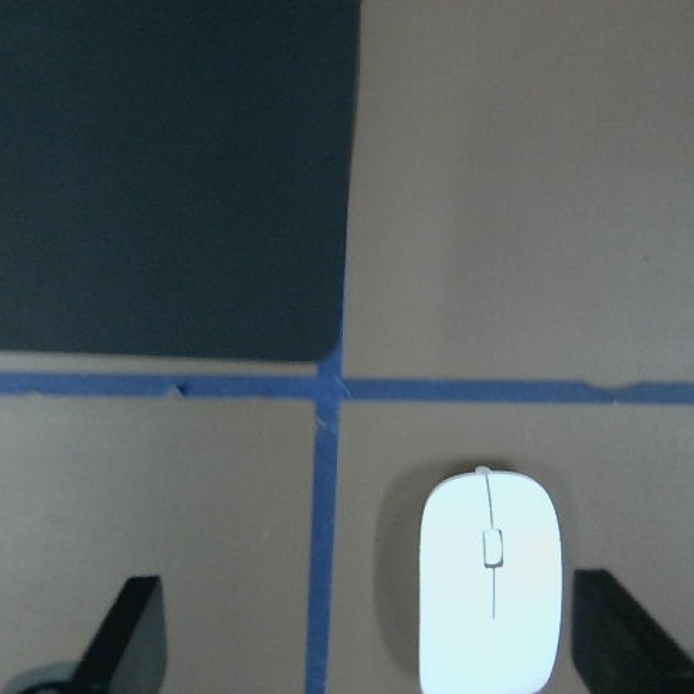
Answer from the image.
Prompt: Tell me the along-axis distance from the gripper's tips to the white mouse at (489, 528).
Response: Roughly 0.106 m ahead of the tips.

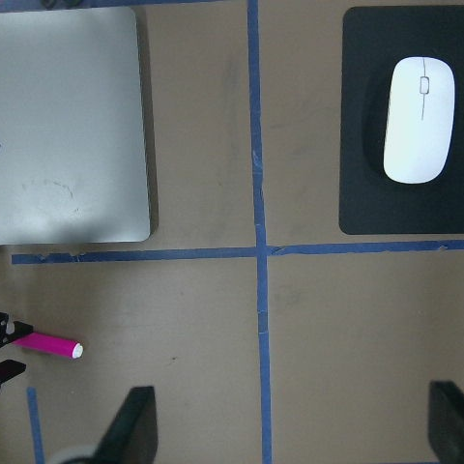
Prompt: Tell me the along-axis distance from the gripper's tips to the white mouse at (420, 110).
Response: Roughly 0.255 m ahead of the tips.

